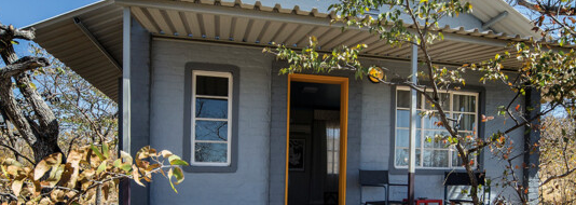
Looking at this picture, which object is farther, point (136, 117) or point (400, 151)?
point (400, 151)

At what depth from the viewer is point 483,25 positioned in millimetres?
7299

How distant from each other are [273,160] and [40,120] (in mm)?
3173

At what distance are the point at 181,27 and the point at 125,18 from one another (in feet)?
3.13

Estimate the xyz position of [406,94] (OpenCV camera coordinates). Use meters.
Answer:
(1.89, -0.13, 6.61)

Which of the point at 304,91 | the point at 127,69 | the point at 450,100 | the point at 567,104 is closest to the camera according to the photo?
the point at 567,104

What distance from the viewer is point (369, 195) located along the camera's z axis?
6272 mm

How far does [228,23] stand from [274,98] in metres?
1.40

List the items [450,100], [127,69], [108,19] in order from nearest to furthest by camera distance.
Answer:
[127,69] < [108,19] < [450,100]

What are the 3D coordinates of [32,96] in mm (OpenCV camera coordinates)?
(-3328, -91, 6157)

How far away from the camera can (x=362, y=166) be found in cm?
631

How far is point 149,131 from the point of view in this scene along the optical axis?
18.3 feet

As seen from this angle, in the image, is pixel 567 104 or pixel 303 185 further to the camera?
pixel 303 185

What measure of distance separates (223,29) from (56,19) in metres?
1.96

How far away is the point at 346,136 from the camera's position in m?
6.21

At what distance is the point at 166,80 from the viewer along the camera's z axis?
19.2 feet

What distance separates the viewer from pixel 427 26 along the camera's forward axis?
3.44 m

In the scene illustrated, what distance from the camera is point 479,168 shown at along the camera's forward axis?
6.53 metres

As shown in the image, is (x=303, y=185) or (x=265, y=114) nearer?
(x=265, y=114)

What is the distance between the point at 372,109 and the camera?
251 inches

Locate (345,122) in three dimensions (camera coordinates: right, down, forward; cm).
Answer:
(87, 29, 624)

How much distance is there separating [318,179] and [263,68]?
3.80 metres

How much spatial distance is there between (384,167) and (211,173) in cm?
250
